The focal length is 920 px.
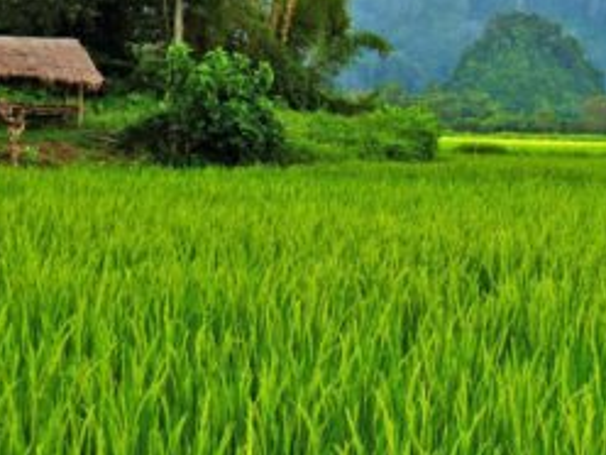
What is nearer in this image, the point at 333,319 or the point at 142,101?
the point at 333,319

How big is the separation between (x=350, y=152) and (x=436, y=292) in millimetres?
15441

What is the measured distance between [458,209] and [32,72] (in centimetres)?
1867

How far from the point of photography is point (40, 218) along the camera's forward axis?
4595 mm

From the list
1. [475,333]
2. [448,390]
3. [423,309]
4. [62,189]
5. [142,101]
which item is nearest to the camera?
[448,390]

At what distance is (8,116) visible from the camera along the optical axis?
1772cm

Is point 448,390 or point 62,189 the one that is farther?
point 62,189

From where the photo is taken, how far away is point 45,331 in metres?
2.21

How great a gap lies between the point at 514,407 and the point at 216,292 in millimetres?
1417

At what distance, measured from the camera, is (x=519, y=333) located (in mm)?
2261

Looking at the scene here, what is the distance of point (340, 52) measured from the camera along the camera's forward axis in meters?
36.3

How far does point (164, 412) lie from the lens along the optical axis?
5.23 feet

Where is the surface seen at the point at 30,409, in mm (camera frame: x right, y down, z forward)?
(-400, 269, 1551)

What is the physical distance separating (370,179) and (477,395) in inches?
275

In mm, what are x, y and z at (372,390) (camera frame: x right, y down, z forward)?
(121, 265, 1566)

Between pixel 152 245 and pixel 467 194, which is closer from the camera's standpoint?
pixel 152 245

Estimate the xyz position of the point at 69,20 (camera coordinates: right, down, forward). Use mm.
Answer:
(-6796, -6241, 28857)

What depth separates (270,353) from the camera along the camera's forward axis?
1.96m

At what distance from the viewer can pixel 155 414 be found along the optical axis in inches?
58.2

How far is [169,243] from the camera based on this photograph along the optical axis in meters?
3.79

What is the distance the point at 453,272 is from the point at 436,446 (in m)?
1.69

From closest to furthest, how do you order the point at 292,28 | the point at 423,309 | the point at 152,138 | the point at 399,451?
the point at 399,451 → the point at 423,309 → the point at 152,138 → the point at 292,28

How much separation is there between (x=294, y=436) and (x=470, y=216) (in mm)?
3707
